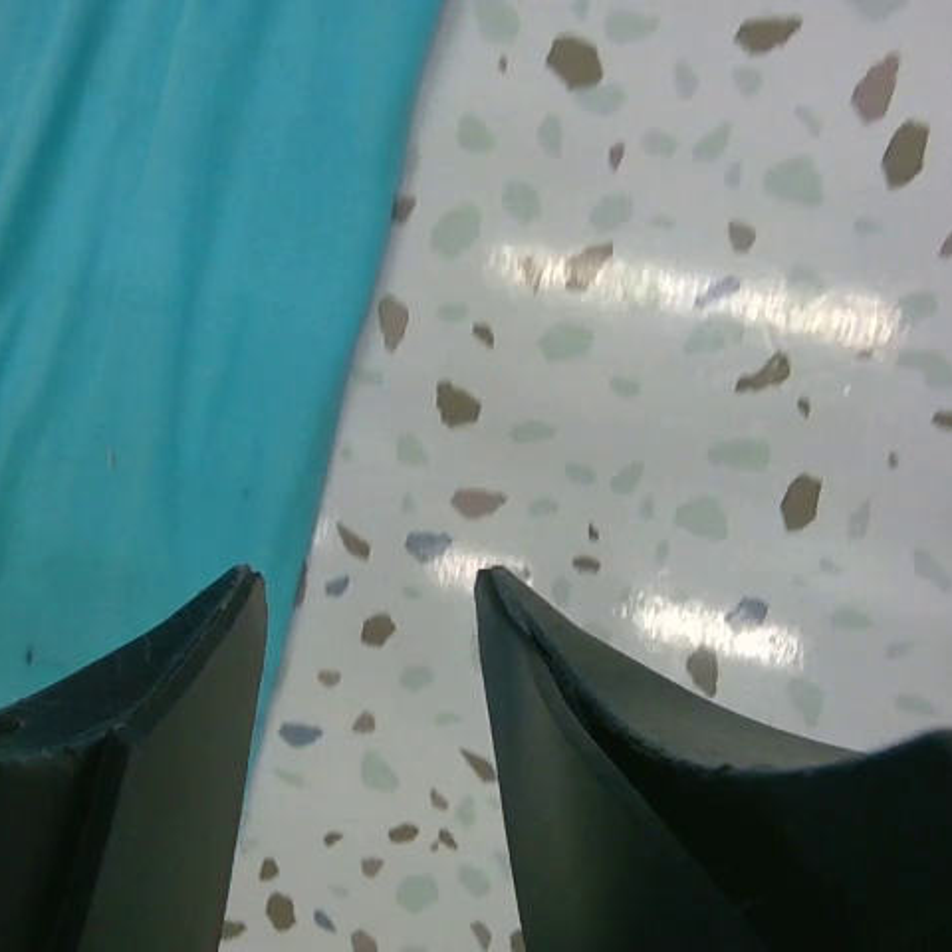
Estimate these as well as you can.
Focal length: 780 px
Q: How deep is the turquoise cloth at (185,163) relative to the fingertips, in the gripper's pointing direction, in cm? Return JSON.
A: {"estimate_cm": 21.5}
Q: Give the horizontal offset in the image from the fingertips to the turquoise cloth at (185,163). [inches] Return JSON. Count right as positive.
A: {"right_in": -2.9}
